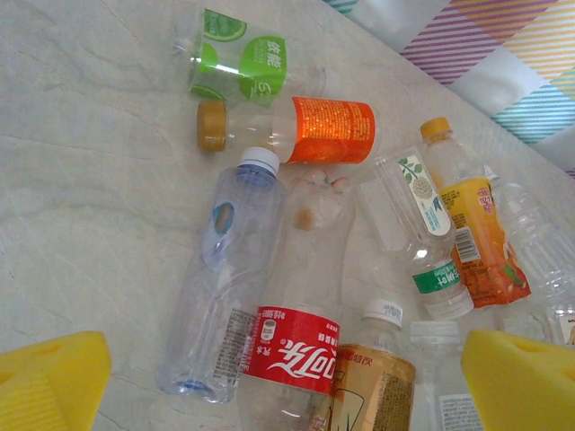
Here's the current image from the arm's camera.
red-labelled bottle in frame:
yes
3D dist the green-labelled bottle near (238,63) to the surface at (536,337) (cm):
38.7
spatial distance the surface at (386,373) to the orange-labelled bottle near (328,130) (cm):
18.9
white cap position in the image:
(260,159)
